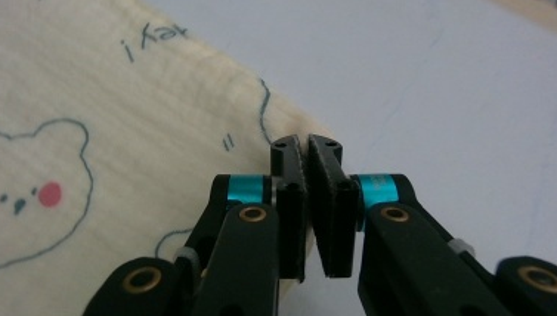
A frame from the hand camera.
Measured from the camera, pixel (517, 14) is 8 inches away.
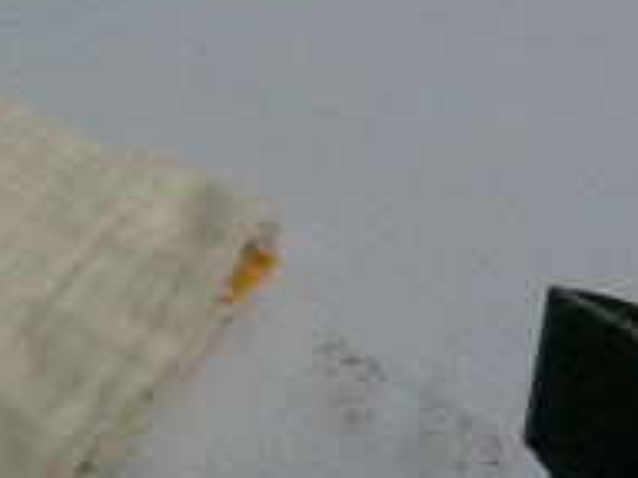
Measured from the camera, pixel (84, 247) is 7 inches away.
